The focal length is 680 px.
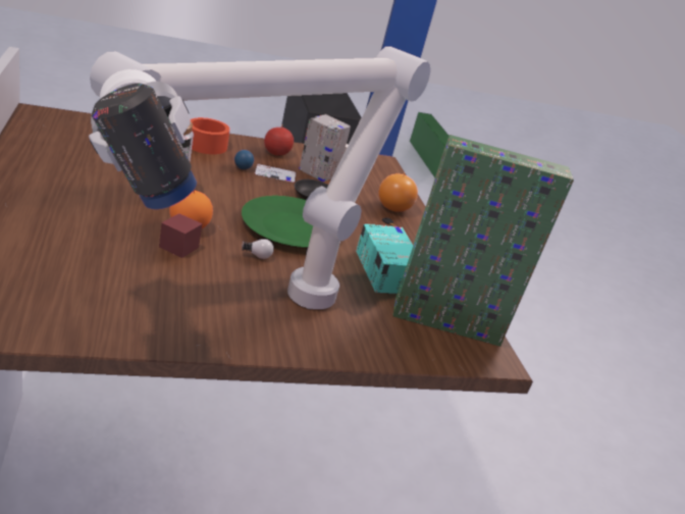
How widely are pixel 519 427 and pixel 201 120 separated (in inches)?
59.62

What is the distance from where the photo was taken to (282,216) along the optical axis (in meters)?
1.315

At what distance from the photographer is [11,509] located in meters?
1.633

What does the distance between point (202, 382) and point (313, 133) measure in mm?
1027

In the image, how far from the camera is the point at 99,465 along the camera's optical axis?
1.799m

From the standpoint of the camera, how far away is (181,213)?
1154 millimetres

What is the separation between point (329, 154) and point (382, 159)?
26.9cm

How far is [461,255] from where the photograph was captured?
1.041 meters

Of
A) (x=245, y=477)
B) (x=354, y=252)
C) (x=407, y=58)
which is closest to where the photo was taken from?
(x=407, y=58)

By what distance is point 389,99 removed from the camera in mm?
987

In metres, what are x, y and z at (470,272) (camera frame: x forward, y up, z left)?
(1.053, -0.024, -0.199)

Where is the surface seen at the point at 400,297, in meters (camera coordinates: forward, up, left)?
(1.092, -0.065, -0.093)

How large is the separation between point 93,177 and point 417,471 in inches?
51.53

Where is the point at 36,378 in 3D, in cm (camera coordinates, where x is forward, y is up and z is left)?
(200.8, -36.3, 91.4)

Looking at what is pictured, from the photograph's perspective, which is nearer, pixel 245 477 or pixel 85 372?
pixel 85 372

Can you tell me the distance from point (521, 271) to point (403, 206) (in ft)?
1.428

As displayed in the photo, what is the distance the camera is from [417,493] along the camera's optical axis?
197.3 cm

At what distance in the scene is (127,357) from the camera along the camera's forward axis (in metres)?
0.886

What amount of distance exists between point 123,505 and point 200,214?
0.948m

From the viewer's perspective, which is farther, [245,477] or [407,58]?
[245,477]

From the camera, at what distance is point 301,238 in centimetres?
125.9

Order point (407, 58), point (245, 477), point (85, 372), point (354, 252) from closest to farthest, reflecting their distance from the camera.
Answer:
point (85, 372)
point (407, 58)
point (354, 252)
point (245, 477)
